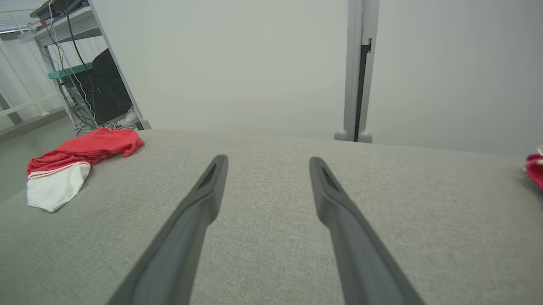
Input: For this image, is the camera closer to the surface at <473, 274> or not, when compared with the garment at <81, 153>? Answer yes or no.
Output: yes
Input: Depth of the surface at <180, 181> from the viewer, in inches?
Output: about 12.5 in
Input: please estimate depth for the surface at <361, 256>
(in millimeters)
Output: about 60 mm
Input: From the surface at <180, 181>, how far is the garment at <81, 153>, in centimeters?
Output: about 25.3 cm
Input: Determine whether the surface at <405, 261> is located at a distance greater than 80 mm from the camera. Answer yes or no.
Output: yes
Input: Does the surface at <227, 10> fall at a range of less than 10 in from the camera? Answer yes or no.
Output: no
